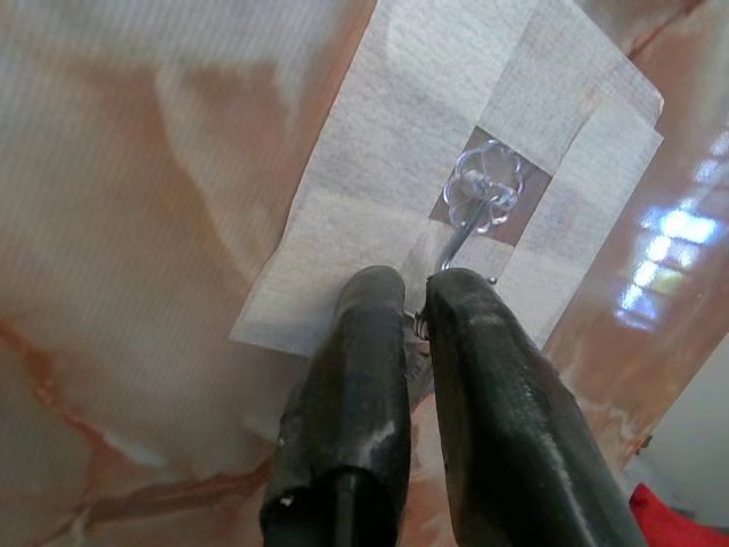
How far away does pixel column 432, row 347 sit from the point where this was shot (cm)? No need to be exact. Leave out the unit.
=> 9
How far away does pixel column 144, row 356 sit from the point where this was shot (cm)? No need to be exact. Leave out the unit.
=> 10
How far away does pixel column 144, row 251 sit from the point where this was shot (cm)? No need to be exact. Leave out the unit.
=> 9
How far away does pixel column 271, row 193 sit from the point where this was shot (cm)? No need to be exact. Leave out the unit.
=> 9
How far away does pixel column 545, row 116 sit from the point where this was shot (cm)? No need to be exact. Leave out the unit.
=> 11
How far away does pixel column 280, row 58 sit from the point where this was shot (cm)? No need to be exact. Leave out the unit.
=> 8
